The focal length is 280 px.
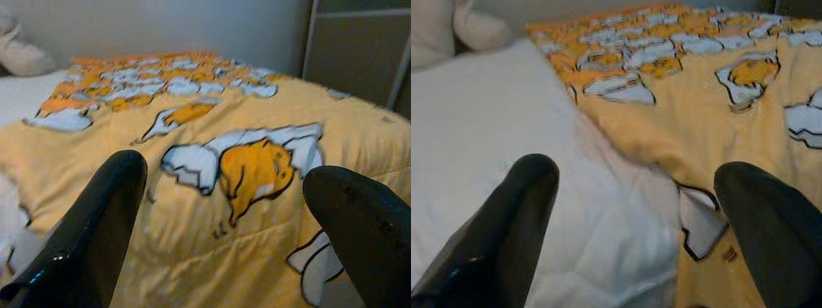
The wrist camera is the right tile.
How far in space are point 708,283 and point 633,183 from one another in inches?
6.26

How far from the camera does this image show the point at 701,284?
1.169 feet

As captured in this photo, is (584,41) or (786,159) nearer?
(786,159)

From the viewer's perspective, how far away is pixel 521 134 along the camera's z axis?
0.521m

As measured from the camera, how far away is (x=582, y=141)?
47.5cm

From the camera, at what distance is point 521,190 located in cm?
7.6

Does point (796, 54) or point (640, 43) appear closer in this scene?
point (796, 54)

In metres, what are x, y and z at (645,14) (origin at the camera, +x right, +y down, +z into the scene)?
(0.126, -0.611, 1.223)

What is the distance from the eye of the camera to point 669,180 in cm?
38.9

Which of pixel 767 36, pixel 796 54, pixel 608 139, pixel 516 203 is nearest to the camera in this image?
pixel 516 203

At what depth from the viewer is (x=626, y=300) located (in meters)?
0.328

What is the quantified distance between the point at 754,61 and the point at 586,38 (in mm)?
623

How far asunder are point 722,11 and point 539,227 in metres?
1.212

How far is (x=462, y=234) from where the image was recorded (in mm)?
63

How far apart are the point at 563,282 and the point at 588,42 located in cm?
84.3

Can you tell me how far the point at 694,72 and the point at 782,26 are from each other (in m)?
0.406

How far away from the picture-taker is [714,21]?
3.147 feet

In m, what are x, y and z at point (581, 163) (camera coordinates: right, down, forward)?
(-0.052, 0.014, 0.427)

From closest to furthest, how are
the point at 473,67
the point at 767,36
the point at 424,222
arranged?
the point at 424,222
the point at 767,36
the point at 473,67

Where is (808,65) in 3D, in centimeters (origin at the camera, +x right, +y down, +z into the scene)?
(39.0, -18.0, 56.4)

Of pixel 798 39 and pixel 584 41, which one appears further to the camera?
pixel 584 41

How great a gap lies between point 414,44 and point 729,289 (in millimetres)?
1226

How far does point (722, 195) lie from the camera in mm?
104
